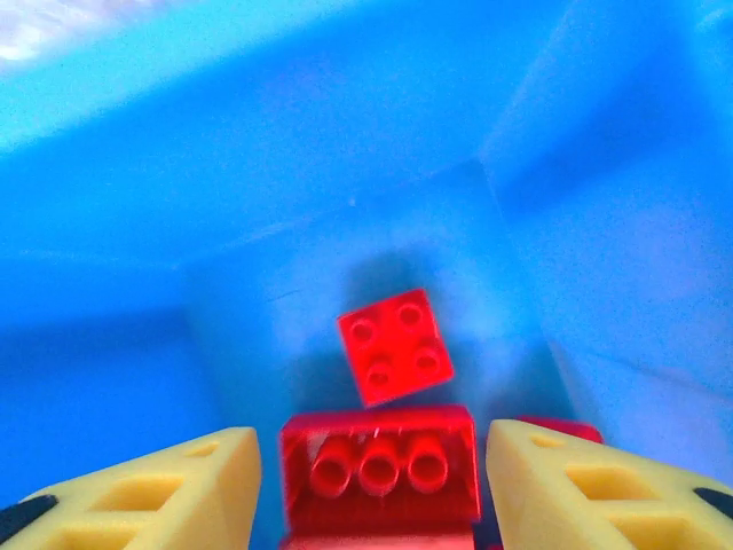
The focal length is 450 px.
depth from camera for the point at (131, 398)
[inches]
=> Roughly 5.0 in.
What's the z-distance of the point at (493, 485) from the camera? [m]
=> It's 0.092 m away.
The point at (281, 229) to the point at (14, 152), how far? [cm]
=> Estimated: 10.1 cm.
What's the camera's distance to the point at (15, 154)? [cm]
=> Depth: 6.8 cm.
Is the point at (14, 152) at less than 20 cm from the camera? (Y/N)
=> Y
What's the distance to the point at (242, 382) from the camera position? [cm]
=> About 17.1 cm from the camera.
